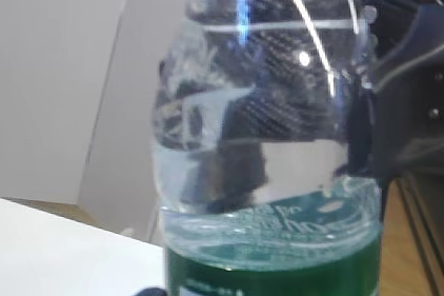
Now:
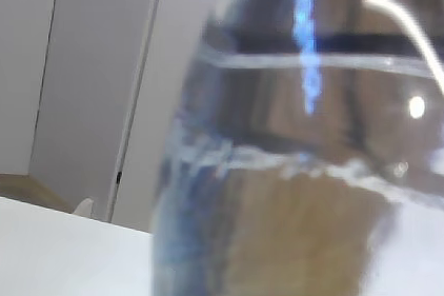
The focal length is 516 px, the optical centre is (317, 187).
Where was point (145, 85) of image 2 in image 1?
hidden
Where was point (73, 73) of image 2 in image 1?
[124, 111]
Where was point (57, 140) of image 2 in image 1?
[105, 173]
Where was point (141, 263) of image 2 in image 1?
hidden
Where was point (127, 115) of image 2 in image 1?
hidden
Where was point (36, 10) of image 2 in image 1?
[95, 54]
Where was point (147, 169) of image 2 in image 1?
hidden
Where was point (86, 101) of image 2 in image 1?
[134, 137]
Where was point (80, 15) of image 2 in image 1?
[134, 59]
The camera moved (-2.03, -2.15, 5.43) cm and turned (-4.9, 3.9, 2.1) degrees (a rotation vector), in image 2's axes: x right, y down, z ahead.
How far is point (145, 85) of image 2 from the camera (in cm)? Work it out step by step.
In image 1: hidden, so can't triangulate
Estimated depth: about 156.0 cm
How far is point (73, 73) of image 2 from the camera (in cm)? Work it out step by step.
In image 1: (124, 111)
Lens distortion: small
Without the rotation = (124, 111) rotated by (4.9, -3.9, -2.1) degrees = (76, 70)
Shift in x = 76 - 73 = 3 px, too small to triangulate
Estimated depth: about 167.7 cm
